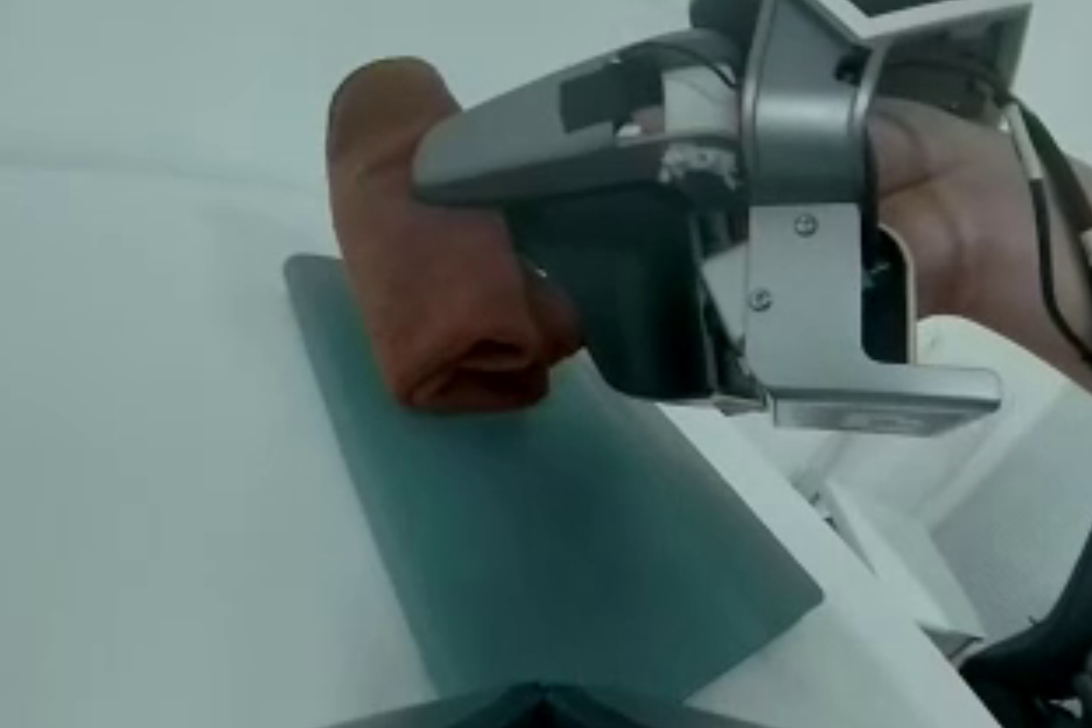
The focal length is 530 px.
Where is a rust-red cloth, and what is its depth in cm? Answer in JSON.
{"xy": [463, 334], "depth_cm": 14.9}
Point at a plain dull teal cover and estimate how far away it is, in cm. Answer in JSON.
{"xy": [596, 593], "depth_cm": 15.4}
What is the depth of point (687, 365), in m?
0.180
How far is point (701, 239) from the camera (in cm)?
16.1
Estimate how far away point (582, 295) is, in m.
0.183
